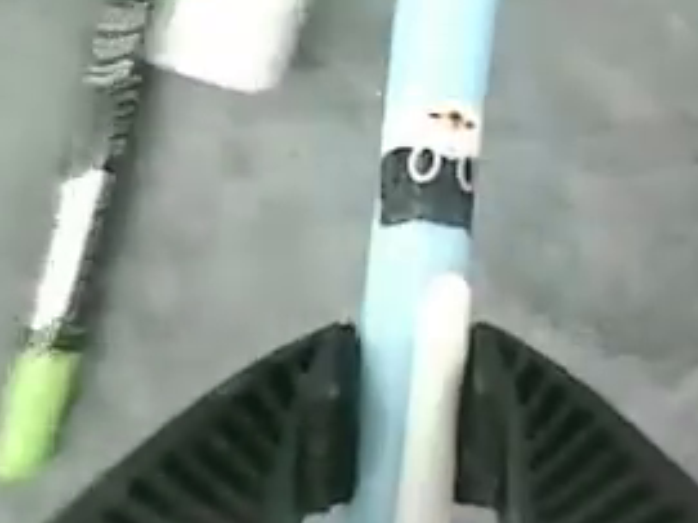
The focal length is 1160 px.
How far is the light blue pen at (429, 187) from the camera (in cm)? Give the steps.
Physical size ~ 1.1 cm
Endpoints: (383, 183), (475, 192)
Size in the image = sqrt((475 - 383)**2 + (192 - 183)**2) = 92 px
Distance = focal length * physical size / size in the image = 1160 * 1.1 / 92 = 13.9 cm
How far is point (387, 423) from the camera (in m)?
0.13
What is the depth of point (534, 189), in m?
0.22
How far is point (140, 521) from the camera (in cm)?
9.7
